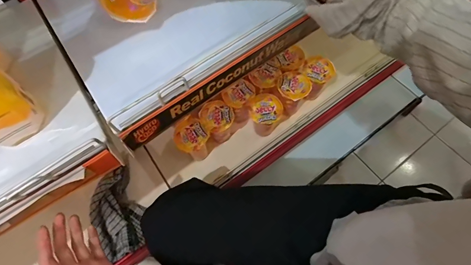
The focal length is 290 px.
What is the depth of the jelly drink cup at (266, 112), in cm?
67.1
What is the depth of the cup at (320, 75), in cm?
69.8
